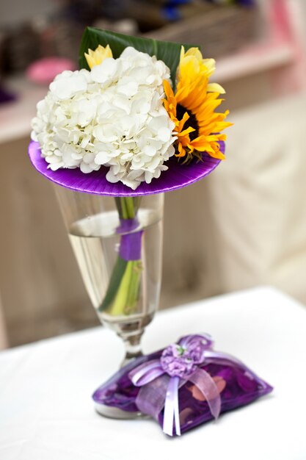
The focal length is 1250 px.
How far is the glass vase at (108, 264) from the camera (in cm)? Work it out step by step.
Opposite edges: (133, 201), (128, 360)
Real span ≈ 16.4 cm
Apparent span = √((133 - 128)² + (360 - 201)²) = 159 px
Distance from the camera = focal length × real span / apparent span = 1250 × 16.4 / 159 = 128.9 cm
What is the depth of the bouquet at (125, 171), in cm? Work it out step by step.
Opposite edges: (214, 60), (97, 315)
Real span ≈ 26.5 cm
Apparent span = √((214 - 97)² + (315 - 60)²) = 281 px
Distance from the camera = focal length × real span / apparent span = 1250 × 26.5 / 281 = 117.9 cm
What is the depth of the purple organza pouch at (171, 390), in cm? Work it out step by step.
Opposite edges: (92, 398), (272, 388)
Real span ≈ 18.0 cm
Apparent span = √((272 - 92)² + (398 - 388)²) = 180 px
Distance from the camera = focal length × real span / apparent span = 1250 × 18.0 / 180 = 125.0 cm
